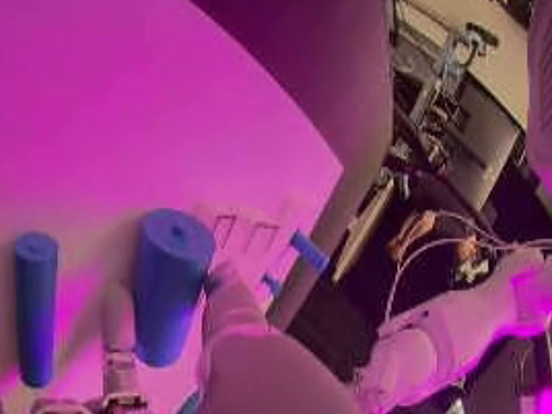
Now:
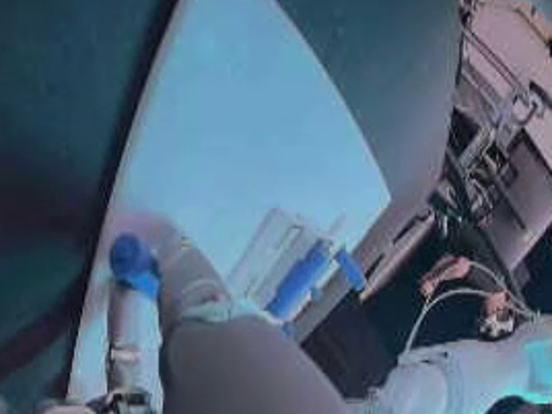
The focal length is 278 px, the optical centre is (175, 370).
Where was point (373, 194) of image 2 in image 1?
[322, 167]
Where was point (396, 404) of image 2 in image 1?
[384, 379]
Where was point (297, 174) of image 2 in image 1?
[220, 159]
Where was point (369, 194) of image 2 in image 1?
[317, 168]
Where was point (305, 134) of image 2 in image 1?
[218, 111]
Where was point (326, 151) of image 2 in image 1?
[250, 126]
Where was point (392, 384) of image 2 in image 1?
[377, 359]
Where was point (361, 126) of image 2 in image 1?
[288, 91]
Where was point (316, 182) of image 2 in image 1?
[247, 164]
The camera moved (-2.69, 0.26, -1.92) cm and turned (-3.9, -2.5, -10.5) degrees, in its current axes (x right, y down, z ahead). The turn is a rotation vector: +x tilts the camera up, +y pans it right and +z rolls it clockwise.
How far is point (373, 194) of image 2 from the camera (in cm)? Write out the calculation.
Match in image 1: (322, 167)
Lens distortion: too large to triangulate
Depth ≈ 23.1 cm
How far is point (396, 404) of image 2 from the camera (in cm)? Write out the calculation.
Match in image 1: (384, 379)
Lens distortion: too large to triangulate
Depth ≈ 34.0 cm
